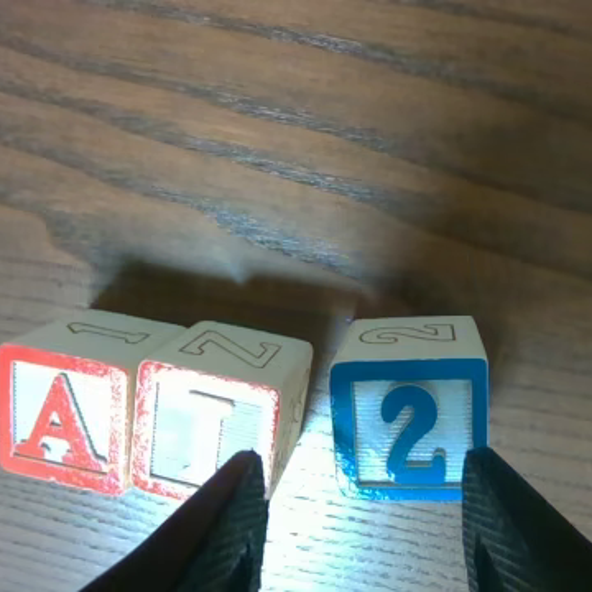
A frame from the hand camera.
Leave the leftmost of the two items and take the other. Which one gets taken, the red-faced cube at <221, 402> or the block at <411, 370>?
Answer:
the block
Which direction should a lid resting on the block at <411, 370> be shifted in the image to cover the red-faced cube at <221, 402> instead, right or left?
Answer:
left
